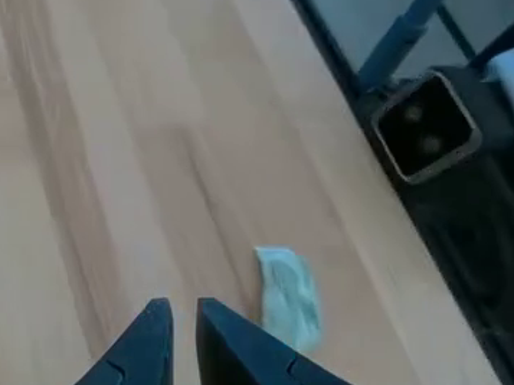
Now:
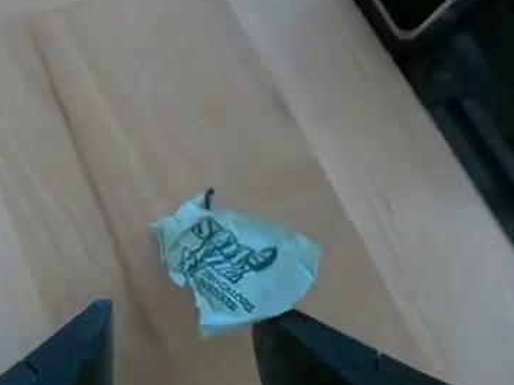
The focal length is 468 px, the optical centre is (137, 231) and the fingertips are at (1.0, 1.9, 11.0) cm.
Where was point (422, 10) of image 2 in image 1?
[417, 167]
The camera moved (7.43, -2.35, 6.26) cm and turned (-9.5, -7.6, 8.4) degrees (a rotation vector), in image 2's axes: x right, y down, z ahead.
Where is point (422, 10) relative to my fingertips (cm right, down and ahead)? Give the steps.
In image 1: (417, 167)
Lens distortion: small
Without the rotation = (417, 167) rotated by (9.5, 7.6, -8.4) degrees = (505, 23)
Parallax in x = 505 - 422 = 83 px
Pixels from centre = 505 - 137 = 368 px
Depth = (focal length * move right - pixels from centre * move ahead) / parallax = (468 * 7.43 - 368 * 6.26) / 83 = (3477.24 - 2303.68) / 83 = 1173.56 / 83 = 14.1 cm
Right of the camera: about 8.7 cm
Down from the camera: about -6.8 cm
From the fingertips = (right, down, depth) - fingertips = (8.7, -6.8, 14.1) - (1.0, 1.9, 11.0) = (7.7, -8.7, 3.1) cm
Would the fingertips close on that exact spot? no
